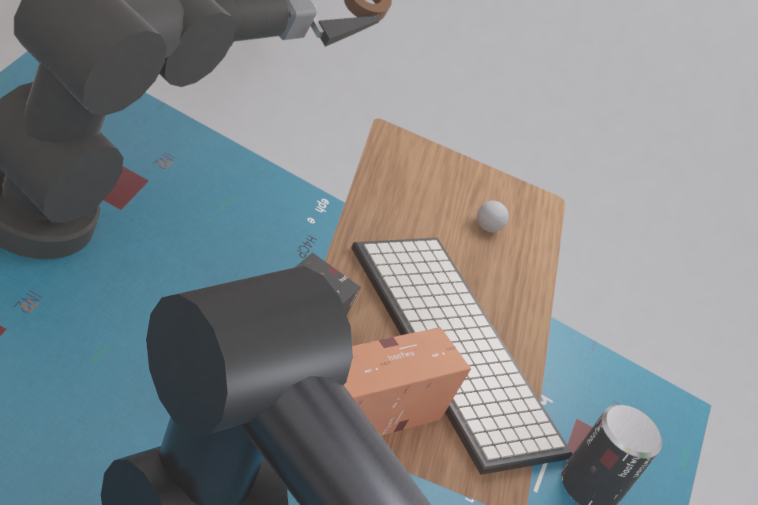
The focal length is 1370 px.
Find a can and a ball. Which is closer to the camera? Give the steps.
Can: at (611, 457), depth ≈ 150.1 cm
Ball: at (493, 216), depth ≈ 184.2 cm
Compare the depths: 150.1 < 184.2
Answer: can
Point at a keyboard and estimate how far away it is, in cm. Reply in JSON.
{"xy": [495, 380], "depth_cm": 163.2}
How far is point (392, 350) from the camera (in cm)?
149.1
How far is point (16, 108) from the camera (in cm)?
146.9
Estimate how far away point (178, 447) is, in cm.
109.8
